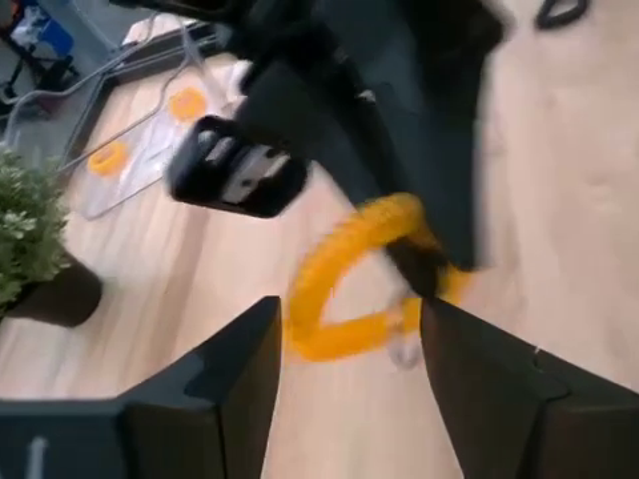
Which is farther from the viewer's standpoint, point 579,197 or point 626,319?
point 579,197

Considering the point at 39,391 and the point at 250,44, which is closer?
the point at 250,44

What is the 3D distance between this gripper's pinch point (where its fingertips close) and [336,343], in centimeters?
1.5

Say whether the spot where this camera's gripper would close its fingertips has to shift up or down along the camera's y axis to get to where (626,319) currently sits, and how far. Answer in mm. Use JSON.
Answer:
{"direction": "down", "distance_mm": 31}

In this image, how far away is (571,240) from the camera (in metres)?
0.31

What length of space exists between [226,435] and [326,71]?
11.8cm

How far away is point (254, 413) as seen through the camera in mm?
77

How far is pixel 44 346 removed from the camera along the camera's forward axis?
46.2 centimetres

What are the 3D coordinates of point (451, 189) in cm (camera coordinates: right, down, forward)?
(3.3, -1.2, 10.7)

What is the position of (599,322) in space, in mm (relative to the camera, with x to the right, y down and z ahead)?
(182, 54, 279)

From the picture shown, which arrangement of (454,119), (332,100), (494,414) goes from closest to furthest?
(494,414), (454,119), (332,100)

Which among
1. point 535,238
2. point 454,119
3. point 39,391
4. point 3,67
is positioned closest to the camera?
point 454,119

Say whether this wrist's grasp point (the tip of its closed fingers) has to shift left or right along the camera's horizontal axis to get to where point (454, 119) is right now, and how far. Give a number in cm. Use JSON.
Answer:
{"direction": "right", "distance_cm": 2.7}

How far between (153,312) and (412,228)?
14.93 inches

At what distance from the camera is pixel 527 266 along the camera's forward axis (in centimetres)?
31.4

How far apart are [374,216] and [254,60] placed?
3.09 inches

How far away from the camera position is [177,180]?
0.545 feet

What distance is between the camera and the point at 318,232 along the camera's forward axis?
0.40 metres

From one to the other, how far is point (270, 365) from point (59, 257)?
34.7 centimetres

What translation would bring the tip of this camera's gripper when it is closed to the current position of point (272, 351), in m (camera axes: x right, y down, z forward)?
(-0.019, 0.003, -0.019)

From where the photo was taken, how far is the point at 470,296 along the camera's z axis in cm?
31.9

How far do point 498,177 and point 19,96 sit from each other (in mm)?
3067

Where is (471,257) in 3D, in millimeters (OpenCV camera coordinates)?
(37, 4, 105)

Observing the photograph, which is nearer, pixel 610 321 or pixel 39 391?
pixel 610 321

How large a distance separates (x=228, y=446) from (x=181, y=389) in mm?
11

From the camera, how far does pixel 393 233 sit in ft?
0.35

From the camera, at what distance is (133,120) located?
2.072 ft
